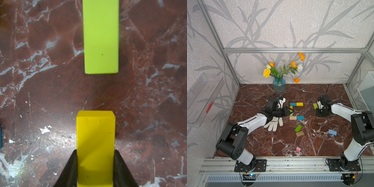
The real-world distance between the spot at pixel (55, 58) and the lime-green block located at (100, 37) is approximately five centimetres.
The real-world distance between the yellow block located at (95, 134) and the marble tabletop located at (175, 97) is approximately nine centimetres.
The real-world distance between the spot at pixel (169, 50) and the spot at pixel (25, 111) is approximately seventeen centimetres.
The real-world distance between the spot at pixel (129, 181) and the spot at pixel (23, 106) is approximately thirteen centimetres.
The real-world distance between the spot at pixel (13, 66) and the spot at pixel (33, 175) is approximately thirteen centimetres.
Measured from the camera, the yellow block located at (95, 134) is eight centimetres away.
